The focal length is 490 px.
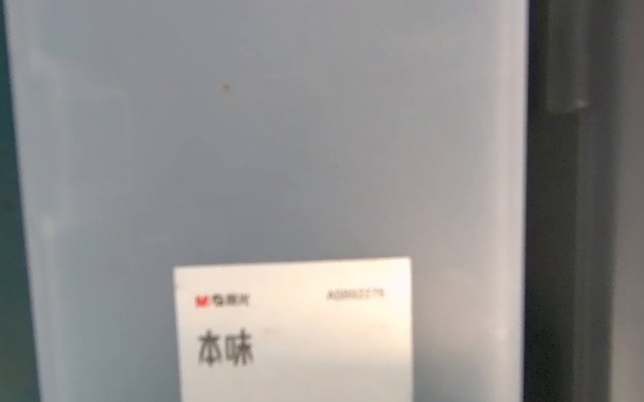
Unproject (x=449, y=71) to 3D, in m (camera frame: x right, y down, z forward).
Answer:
(0.017, -0.016, 0.066)

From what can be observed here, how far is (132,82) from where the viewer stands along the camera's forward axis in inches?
2.52

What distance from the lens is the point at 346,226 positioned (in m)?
0.067

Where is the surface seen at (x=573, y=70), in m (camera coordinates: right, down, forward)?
(0.044, -0.022, 0.088)

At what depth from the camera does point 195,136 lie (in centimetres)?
6.5

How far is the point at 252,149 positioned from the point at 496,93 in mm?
34

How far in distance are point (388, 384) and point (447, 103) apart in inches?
1.42

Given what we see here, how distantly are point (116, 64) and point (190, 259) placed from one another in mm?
26

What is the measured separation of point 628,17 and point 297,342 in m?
0.077

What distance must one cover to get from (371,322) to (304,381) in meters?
0.012

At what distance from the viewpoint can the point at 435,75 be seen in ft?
0.217

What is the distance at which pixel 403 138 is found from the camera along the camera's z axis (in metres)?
0.066

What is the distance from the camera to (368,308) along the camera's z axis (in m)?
0.067

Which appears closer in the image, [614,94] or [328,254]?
[328,254]

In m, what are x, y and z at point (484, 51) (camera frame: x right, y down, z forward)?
(0.022, -0.019, 0.067)

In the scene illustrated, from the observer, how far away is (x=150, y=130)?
0.065 m

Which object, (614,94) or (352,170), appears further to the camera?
(614,94)

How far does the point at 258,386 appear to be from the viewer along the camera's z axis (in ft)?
0.218

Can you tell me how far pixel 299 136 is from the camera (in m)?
0.066
